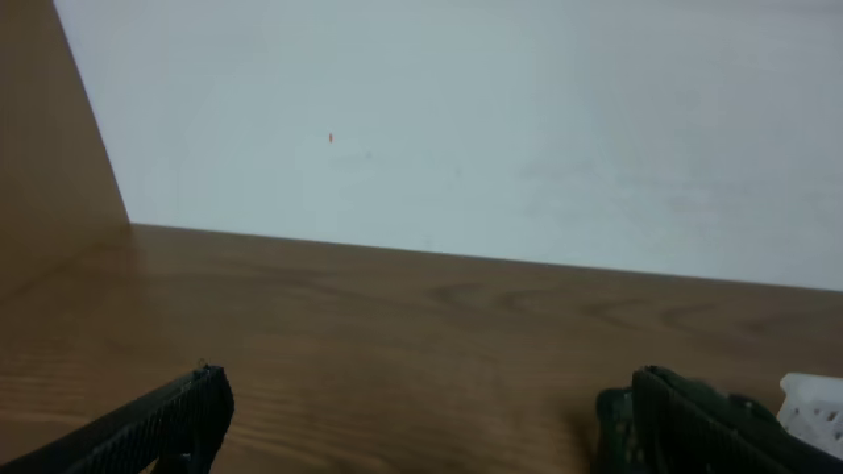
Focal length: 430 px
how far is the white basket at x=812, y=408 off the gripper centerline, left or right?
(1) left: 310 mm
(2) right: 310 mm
(2) right: 310 mm
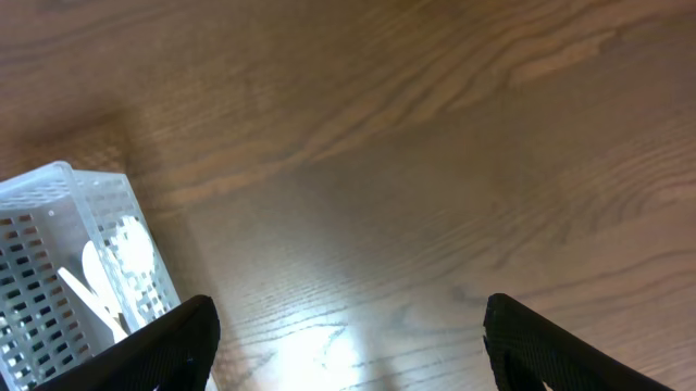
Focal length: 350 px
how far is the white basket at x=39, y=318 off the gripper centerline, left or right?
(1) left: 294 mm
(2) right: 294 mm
(1) left: 294 mm
